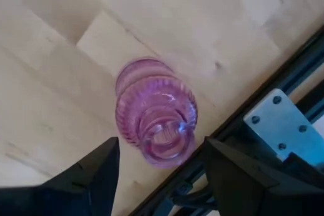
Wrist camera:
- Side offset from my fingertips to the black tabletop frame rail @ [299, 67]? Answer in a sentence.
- The side offset from the fingertips to the black tabletop frame rail @ [299, 67] works out to 0.152 m right.
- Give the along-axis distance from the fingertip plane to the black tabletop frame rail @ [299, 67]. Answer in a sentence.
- Projected onto the approach axis, the distance from the fingertips to the black tabletop frame rail @ [299, 67] comes to 0.115 m.
